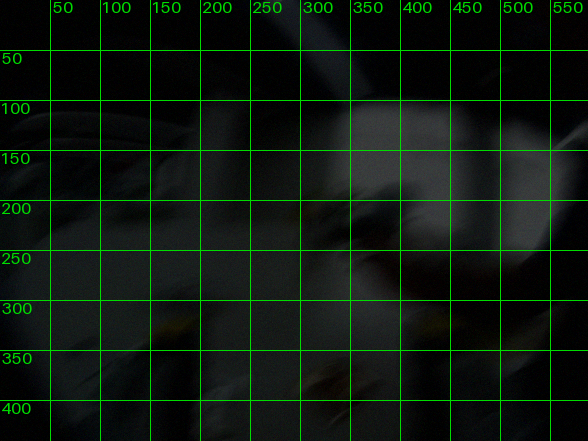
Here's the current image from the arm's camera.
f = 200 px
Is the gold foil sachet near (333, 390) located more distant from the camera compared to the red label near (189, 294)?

no

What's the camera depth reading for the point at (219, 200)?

The camera is 109.2 inches from the point at (219, 200).

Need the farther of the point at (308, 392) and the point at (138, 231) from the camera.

Farther: the point at (138, 231)

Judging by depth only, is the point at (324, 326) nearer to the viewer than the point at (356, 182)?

yes

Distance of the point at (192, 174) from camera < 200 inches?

yes

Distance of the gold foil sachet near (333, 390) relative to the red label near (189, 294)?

Looks like 8.2 inches.

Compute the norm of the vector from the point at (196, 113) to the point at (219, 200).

My estimate is 57.4 inches.

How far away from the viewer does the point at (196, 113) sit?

Roughly 86.9 inches from the viewpoint.

